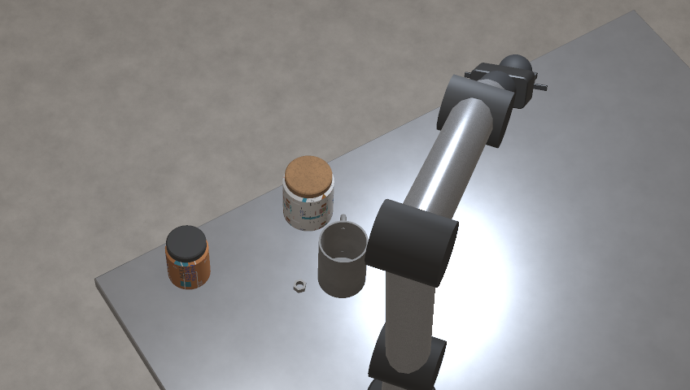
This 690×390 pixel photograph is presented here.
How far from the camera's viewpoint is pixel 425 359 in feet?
7.289

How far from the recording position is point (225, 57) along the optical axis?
11.933ft

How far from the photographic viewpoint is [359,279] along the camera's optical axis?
98.51 inches

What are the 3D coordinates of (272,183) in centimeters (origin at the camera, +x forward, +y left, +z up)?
(343.7, 16.1, 2.6)

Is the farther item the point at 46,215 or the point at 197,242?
the point at 46,215

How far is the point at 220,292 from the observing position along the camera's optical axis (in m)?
2.532

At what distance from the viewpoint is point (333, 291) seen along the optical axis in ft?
8.262

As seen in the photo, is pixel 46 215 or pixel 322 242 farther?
pixel 46 215

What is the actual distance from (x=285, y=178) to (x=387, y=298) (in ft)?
1.784

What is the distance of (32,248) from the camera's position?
10.903ft

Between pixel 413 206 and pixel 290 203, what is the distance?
2.139 feet

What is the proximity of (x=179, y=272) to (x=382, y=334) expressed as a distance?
403 millimetres

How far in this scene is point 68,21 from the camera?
3.685 metres

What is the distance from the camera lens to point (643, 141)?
2.731 meters

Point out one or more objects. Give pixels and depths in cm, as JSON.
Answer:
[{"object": "jar", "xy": [308, 193], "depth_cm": 251.1}]

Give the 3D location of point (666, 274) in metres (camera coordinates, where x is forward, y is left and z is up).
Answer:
(2.576, -0.540, -0.133)

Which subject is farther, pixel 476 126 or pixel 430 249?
pixel 476 126

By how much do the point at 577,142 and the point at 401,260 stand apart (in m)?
0.940
